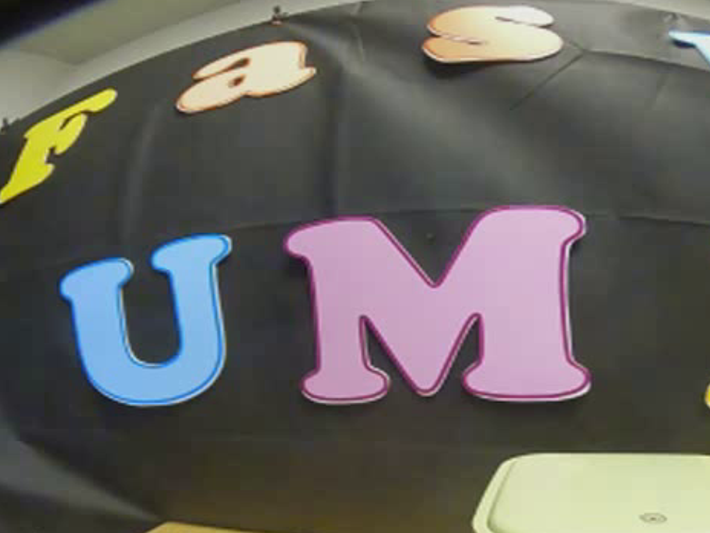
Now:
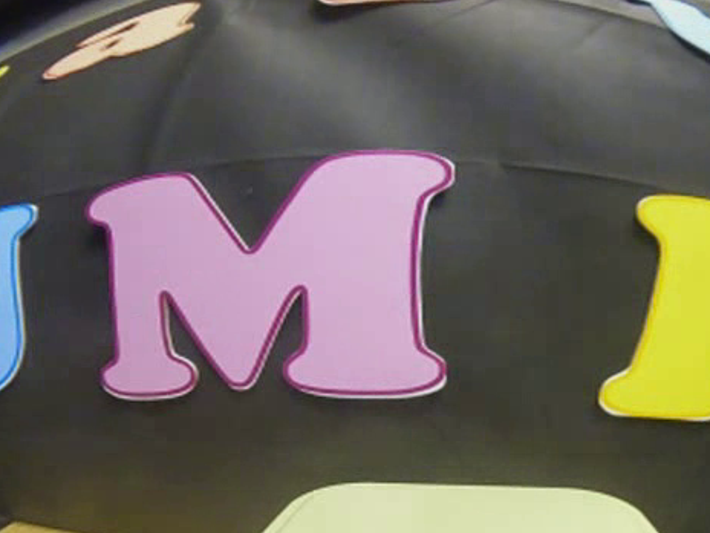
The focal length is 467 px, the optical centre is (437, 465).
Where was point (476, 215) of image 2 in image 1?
[602, 255]
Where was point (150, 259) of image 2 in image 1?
[349, 288]
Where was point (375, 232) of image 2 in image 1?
[531, 271]
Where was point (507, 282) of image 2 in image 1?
[632, 310]
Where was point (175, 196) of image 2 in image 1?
[366, 237]
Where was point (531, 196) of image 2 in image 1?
[642, 243]
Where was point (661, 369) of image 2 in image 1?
out of view
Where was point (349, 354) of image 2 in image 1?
[515, 366]
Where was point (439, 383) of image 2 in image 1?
[585, 388]
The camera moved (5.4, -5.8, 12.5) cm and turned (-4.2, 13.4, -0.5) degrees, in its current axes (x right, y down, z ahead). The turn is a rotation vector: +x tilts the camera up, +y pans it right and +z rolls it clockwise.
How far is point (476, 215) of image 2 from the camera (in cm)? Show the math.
Same point in image 1: (602, 255)
Lens distortion: too large to triangulate
Depth: about 34.3 cm
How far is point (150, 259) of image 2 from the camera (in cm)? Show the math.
Same point in image 1: (349, 288)
Lens distortion: too large to triangulate
Depth: about 34.3 cm
